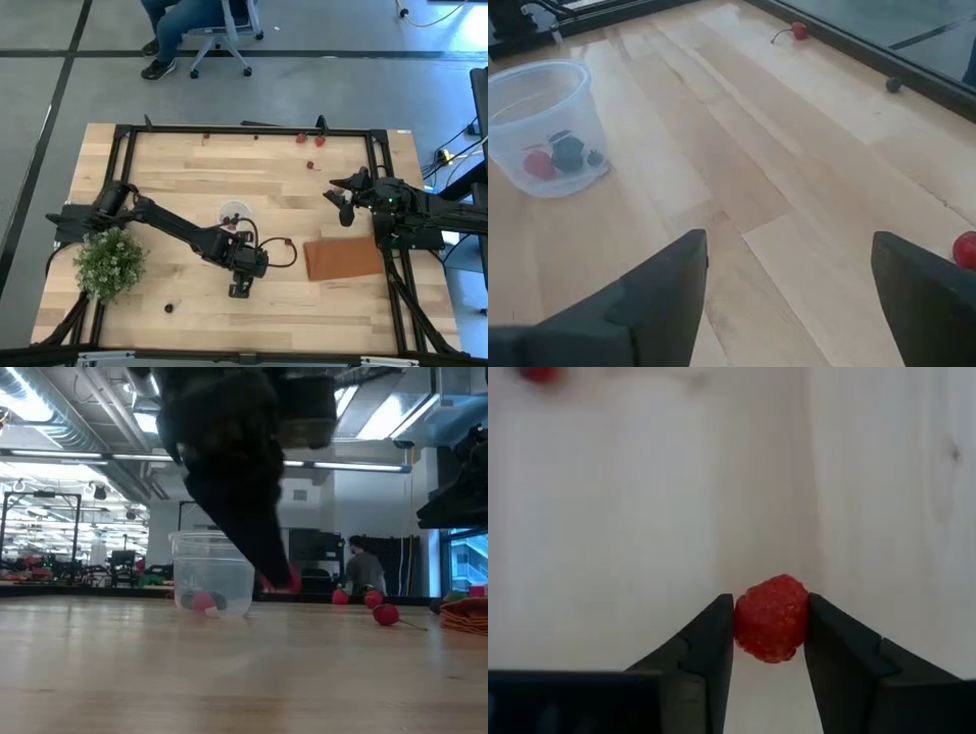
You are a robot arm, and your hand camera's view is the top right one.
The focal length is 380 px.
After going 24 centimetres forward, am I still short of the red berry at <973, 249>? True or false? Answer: False
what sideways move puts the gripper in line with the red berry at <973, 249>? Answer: 12.0 centimetres to the right
